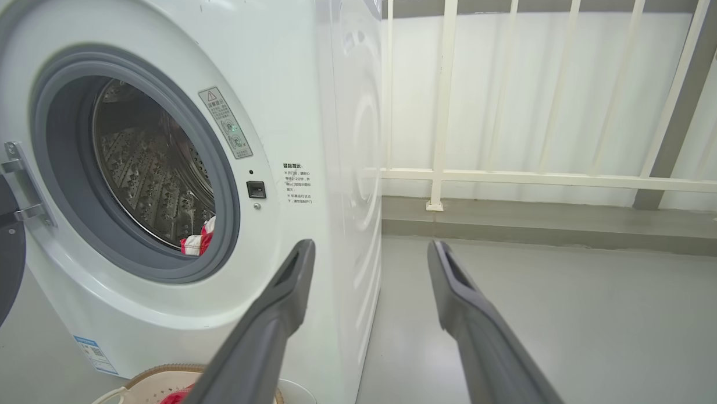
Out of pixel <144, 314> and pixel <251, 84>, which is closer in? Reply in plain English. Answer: That's pixel <251, 84>.
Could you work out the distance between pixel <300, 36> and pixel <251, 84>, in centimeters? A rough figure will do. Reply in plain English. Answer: Around 7 centimetres, point to point.
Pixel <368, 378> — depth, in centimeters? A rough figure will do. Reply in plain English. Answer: About 60 centimetres from the camera.
